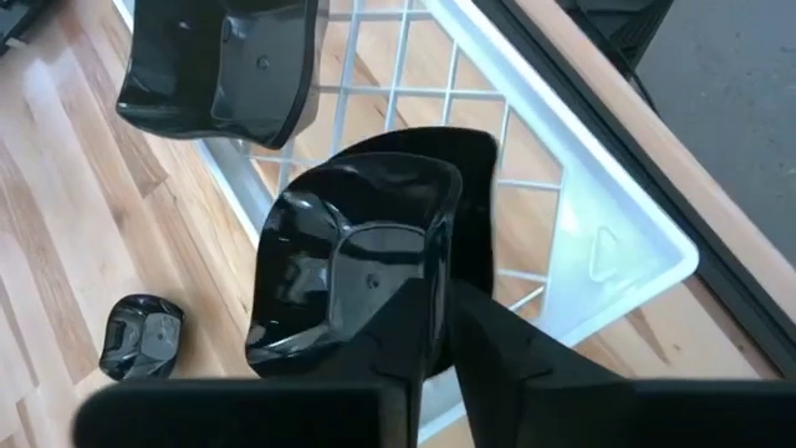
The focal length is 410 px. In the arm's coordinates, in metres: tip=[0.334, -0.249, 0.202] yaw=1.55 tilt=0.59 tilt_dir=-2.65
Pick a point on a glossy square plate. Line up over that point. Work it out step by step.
Glossy square plate: at (355, 269)
Spot straight below the gripper: (498, 289)
Gap right in the picture ≈ -0.025 m
Gap up in the picture ≈ 0.006 m
Picture right, in the arm's axes = (cos(yaw), sin(yaw)) = (cos(1.55), sin(1.55)) = (0.021, 1.000)
Picture up, in the arm's axes = (-sin(yaw), cos(yaw)) = (-1.000, 0.021)
Move = gap right * picture right + gap up * picture up = -0.025 * (0.021, 1.000) + 0.006 * (-1.000, 0.021) = (-0.007, -0.025) m
New position = tip + move = (0.334, -0.249) + (-0.007, -0.025) = (0.327, -0.274) m
Distance to move = sqrt((-0.007)^2 + (-0.025)^2) = 0.026 m
Already lined up (within 0.02 m)? 0.026 >= 0.02, so no
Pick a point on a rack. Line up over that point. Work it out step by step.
Rack: at (585, 269)
Spot straight below the gripper: (498, 289)
Gap right in the picture ≈ 0.044 m
Gap up in the picture ≈ 0.008 m
Picture right, in the arm's axes = (cos(yaw), sin(yaw)) = (cos(1.55), sin(1.55)) = (0.021, 1.000)
Picture up, in the arm's axes = (-sin(yaw), cos(yaw)) = (-1.000, 0.021)
Move = gap right * picture right + gap up * picture up = 0.044 * (0.021, 1.000) + 0.008 * (-1.000, 0.021) = (-0.007, 0.044) m
New position = tip + move = (0.334, -0.249) + (-0.007, 0.044) = (0.327, -0.205) m
Distance to move = sqrt((-0.007)^2 + 0.044^2) = 0.045 m
Already lined up (within 0.02 m)? 0.045 >= 0.02, so no
